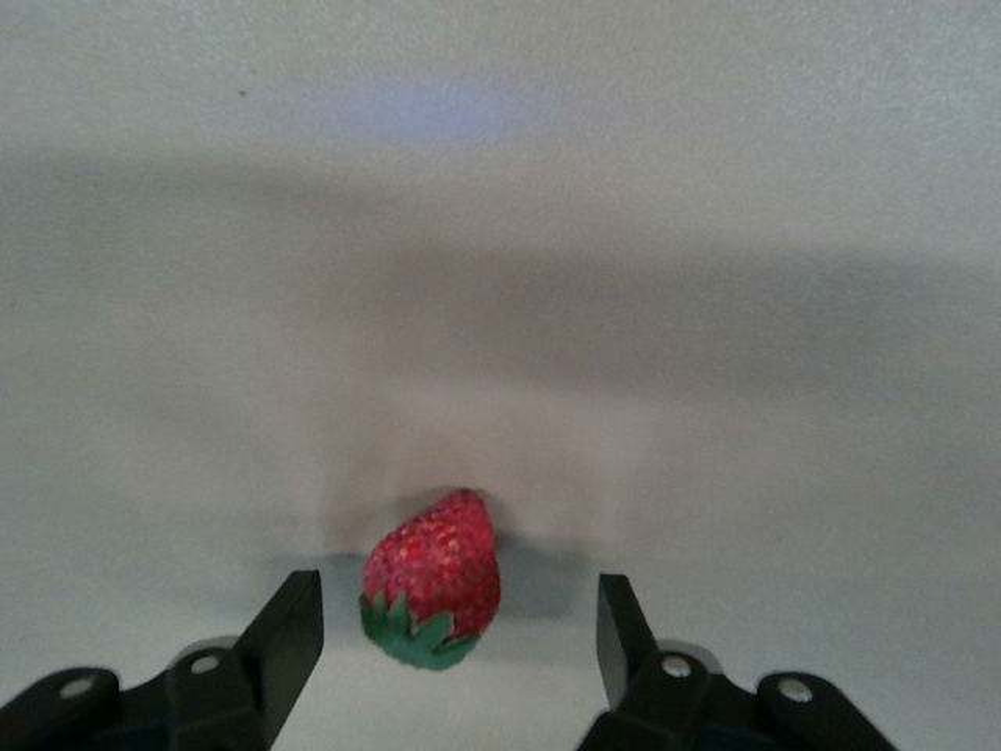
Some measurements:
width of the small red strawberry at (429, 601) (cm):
3.4
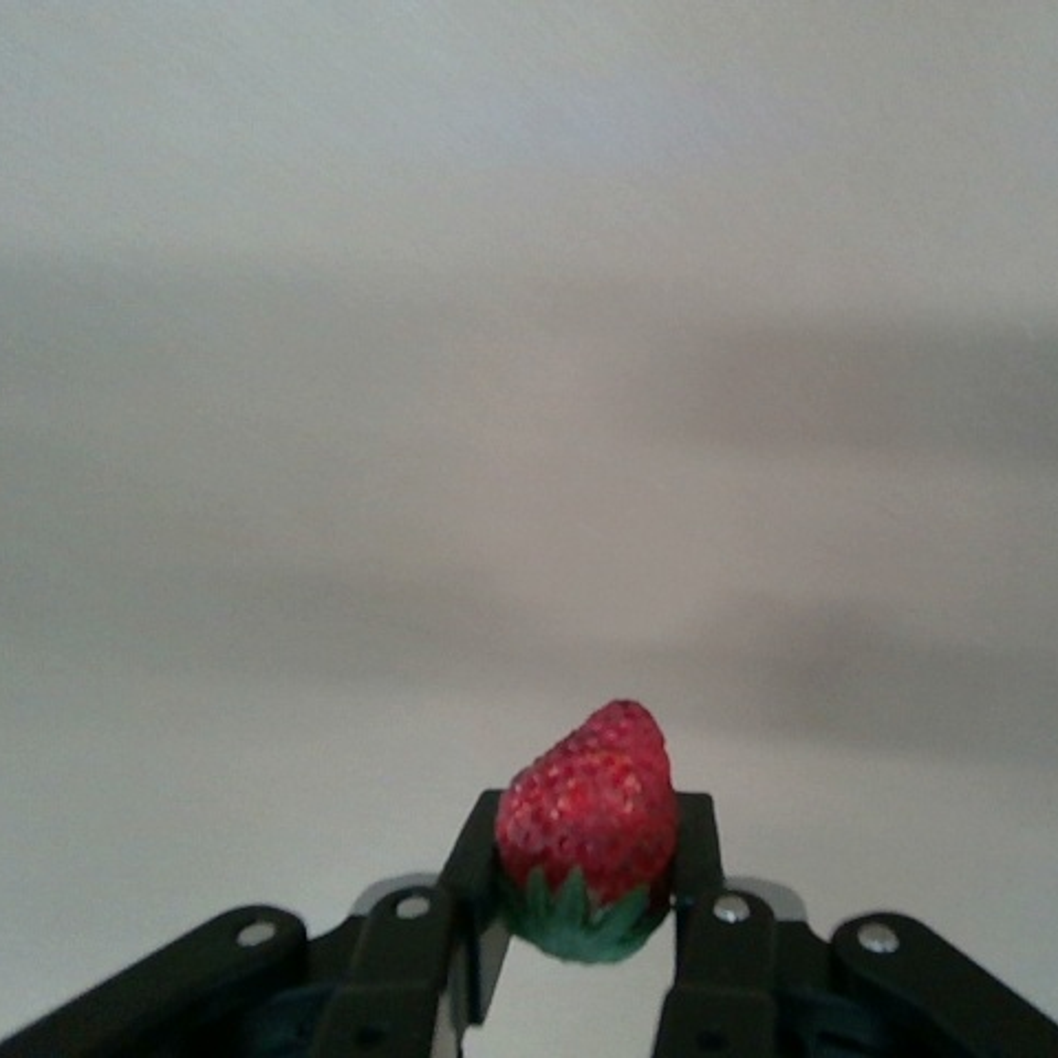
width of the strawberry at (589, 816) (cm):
2.9
